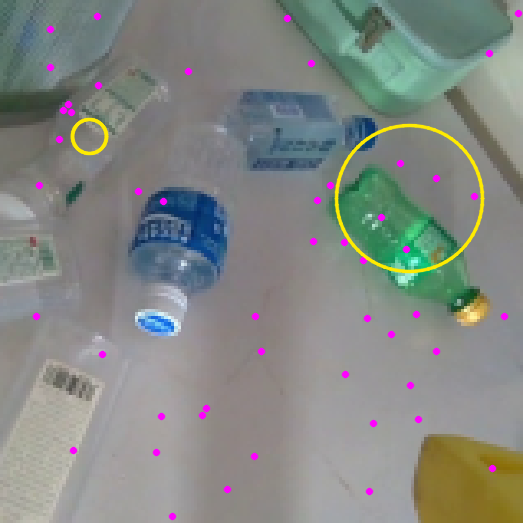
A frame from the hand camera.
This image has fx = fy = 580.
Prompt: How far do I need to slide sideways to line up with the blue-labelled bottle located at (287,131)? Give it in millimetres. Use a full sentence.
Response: The left-right offset of the blue-labelled bottle located at (287,131) with respect to the end effector is 73 mm right.

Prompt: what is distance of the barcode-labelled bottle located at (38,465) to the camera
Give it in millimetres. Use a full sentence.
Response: The distance from the camera to the barcode-labelled bottle located at (38,465) comes out to 270 mm.

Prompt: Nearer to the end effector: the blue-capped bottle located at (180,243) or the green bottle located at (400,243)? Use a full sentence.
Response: Comparing distances from the fingertips to the green bottle located at (400,243) and to the blue-capped bottle located at (180,243), the shorter one belongs to the blue-capped bottle.

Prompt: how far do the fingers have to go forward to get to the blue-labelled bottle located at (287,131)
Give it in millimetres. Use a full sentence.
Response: Depth-wise, along the approach, the blue-labelled bottle located at (287,131) lies in front of the fingers by 398 mm.

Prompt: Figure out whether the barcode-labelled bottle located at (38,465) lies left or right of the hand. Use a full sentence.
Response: To center on the barcode-labelled bottle located at (38,465), the arm must translate left.

